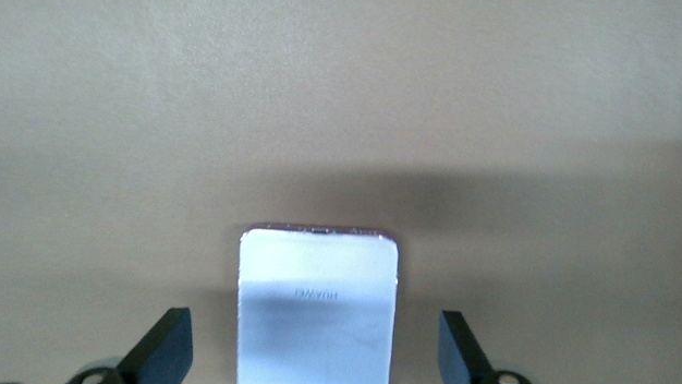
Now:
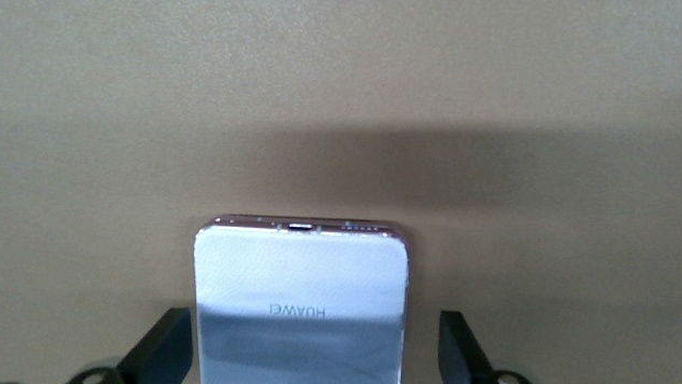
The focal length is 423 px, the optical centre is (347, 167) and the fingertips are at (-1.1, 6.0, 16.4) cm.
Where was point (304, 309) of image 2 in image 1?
[321, 292]
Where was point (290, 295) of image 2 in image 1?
[311, 281]
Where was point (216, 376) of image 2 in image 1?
[252, 345]
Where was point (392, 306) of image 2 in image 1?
[387, 290]
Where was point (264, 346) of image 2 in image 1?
[290, 320]
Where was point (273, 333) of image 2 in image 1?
[298, 311]
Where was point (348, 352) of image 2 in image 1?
[352, 327]
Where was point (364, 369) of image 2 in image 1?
[364, 340]
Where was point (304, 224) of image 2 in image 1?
[323, 229]
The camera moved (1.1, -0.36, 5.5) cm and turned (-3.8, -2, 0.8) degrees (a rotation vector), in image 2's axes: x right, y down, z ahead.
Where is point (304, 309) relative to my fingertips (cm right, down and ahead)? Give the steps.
Same point in image 1: (321, 292)
Lens distortion: small
With the camera's turn undone = (321, 292) rotated by (3.8, 2, -0.8) degrees = (338, 262)
Parallax in y = 262 − 309 = -47 px
Pixels from centre = 262 − 167 = 95 px
Depth = (focal length × move down − pixels from centre × move ahead) ÷ parallax = (423 × (-0.36) − 95 × 5.5) ÷ (-47) = (-152.28 − 522.5) ÷ (-47) = -674.78 ÷ (-47) = 14.4 cm
Right of the camera = (x − centre x) × depth ÷ focal length = (304 − 347) × 14.4 ÷ 423 = -1.5 cm
Down from the camera = (y − centre y) × depth ÷ focal length = (309 − 167) × 14.4 ÷ 423 = 4.8 cm
From the fingertips = (right, down, depth) − fingertips = (-1.5, 4.8, 14.4) − (-1.1, 6.0, 16.4) = (-0.4, -1.2, -2.0) cm
Between the fingers? maybe
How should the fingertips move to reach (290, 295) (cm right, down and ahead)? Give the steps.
Same point in image 1: (311, 281)
Lens distortion: small
With the camera's turn undone = (311, 281) rotated by (3.8, 2, -0.8) degrees = (328, 252)
Parallax in y = 252 − 295 = -43 px
Pixels from centre = 252 − 167 = 85 px
Depth = (focal length × move down − pixels from centre × move ahead) ÷ parallax = (423 × (-0.36) − 85 × 5.5) ÷ (-43) = (-152.28 − 467.5) ÷ (-43) = -619.78 ÷ (-43) = 14.4 cm
Right of the camera = (x − centre x) × depth ÷ focal length = (290 − 347) × 14.4 ÷ 423 = -1.9 cm
Down from the camera = (y − centre y) × depth ÷ focal length = (295 − 167) × 14.4 ÷ 423 = 4.4 cm
From the fingertips = (right, down, depth) − fingertips = (-1.9, 4.4, 14.4) − (-1.1, 6.0, 16.4) = (-0.8, -1.6, -2.0) cm
Between the fingers? no
